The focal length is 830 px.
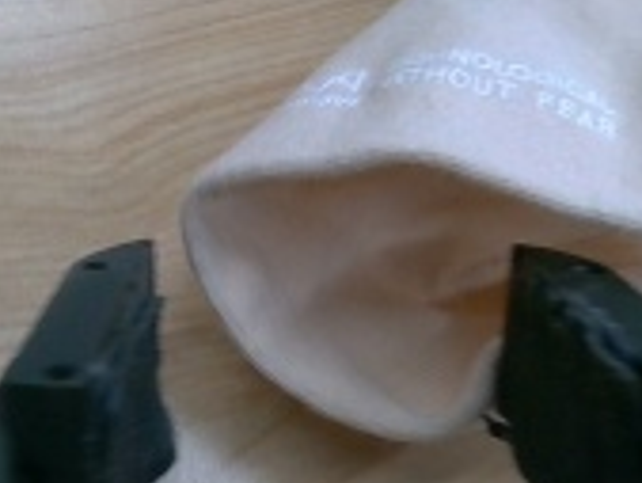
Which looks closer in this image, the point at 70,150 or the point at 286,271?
the point at 286,271

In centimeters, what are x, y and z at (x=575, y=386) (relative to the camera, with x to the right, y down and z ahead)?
(2.5, 1.4, 8.3)

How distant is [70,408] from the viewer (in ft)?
0.220

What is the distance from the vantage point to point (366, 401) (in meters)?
0.098

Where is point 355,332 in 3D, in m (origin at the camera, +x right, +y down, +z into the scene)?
(0.004, 0.011, 0.098)

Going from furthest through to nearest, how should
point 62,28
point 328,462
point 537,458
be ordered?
point 62,28, point 328,462, point 537,458

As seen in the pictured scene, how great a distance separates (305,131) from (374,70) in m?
0.011

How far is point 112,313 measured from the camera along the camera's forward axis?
0.079 metres

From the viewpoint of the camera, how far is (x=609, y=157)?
0.085 metres

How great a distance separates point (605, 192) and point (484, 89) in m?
0.016

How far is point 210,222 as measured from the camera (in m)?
0.094

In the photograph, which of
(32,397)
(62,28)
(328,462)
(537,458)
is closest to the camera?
(32,397)

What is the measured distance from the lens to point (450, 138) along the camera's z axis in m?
0.081

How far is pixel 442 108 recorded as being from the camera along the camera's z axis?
8.4cm

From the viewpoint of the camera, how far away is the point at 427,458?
0.118 metres

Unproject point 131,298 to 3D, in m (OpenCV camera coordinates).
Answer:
(-0.020, 0.006, 0.083)

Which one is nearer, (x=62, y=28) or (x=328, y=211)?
(x=328, y=211)

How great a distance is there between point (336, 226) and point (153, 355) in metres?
0.025

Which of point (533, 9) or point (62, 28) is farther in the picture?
point (62, 28)

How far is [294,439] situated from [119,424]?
0.045 meters

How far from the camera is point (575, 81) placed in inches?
3.55

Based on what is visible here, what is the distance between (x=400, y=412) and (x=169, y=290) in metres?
0.041
